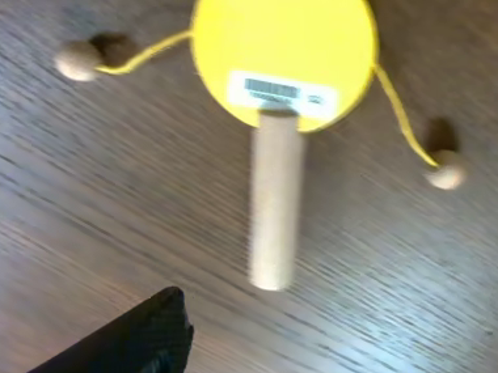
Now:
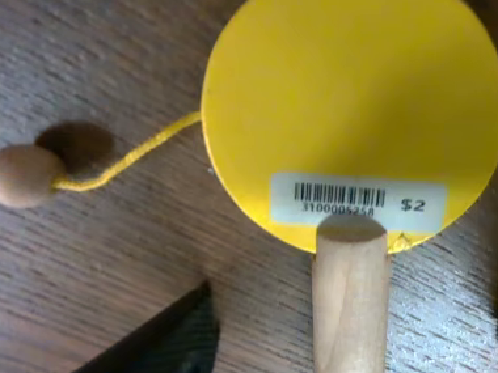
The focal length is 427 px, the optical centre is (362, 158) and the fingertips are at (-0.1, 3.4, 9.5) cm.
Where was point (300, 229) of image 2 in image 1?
[247, 109]
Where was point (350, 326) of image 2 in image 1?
[273, 176]
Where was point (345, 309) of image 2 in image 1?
[271, 163]
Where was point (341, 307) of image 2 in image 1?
[269, 161]
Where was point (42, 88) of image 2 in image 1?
[95, 8]
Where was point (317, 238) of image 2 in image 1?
[257, 116]
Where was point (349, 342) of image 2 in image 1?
[272, 187]
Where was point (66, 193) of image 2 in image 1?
[102, 78]
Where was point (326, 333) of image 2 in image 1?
[259, 179]
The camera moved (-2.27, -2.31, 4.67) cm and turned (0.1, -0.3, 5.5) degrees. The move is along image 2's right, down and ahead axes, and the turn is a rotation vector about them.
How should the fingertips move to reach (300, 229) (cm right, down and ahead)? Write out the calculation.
Match in image 1: (247, 109)
Lens distortion: small
Without the rotation = (247, 109) rotated by (-0.1, 0.3, -5.5) degrees = (245, 121)
Shift in y = 121 − 229 = -108 px
Pixels from centre = 121 − 158 = -37 px
Depth = (focal length × move down − pixels from centre × move ahead) ÷ shift = (427 × (-2.31) − (-37) × 4.67) ÷ (-108) = (-986.37 − (-172.79)) ÷ (-108) = -813.58 ÷ (-108) = 7.5 cm
Right of the camera = (x − centre x) × depth ÷ focal length = (300 − 362) × 7.5 ÷ 427 = -1.1 cm
Down from the camera = (y − centre y) × depth ÷ focal length = (229 − 158) × 7.5 ÷ 427 = 1.2 cm
Offset = (right, down, depth) − fingertips = (-1.1, 1.2, 7.5) − (-0.1, 3.4, 9.5) = (-1.0, -2.2, -2.0) cm
Would the fingertips close on that exact spot? no
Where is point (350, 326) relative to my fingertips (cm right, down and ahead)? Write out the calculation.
Match in image 1: (273, 176)
Lens distortion: small
Without the rotation = (273, 176) rotated by (-0.1, 0.3, -5.5) degrees = (277, 185)
Shift in y = 185 − 326 = -141 px
Pixels from centre = 185 − 158 = 27 px
Depth = (focal length × move down − pixels from centre × move ahead) ÷ shift = (427 × (-2.31) − 27 × 4.67) ÷ (-141) = (-986.37 − 126.09) ÷ (-141) = -1112.46 ÷ (-141) = 7.9 cm
Right of the camera = (x − centre x) × depth ÷ focal length = (350 − 362) × 7.9 ÷ 427 = -0.2 cm
Down from the camera = (y − centre y) × depth ÷ focal length = (326 − 158) × 7.9 ÷ 427 = 3.1 cm
Offset = (right, down, depth) − fingertips = (-0.2, 3.1, 7.9) − (-0.1, 3.4, 9.5) = (-0.1, -0.3, -1.6) cm
Would the fingertips close on that exact spot? yes
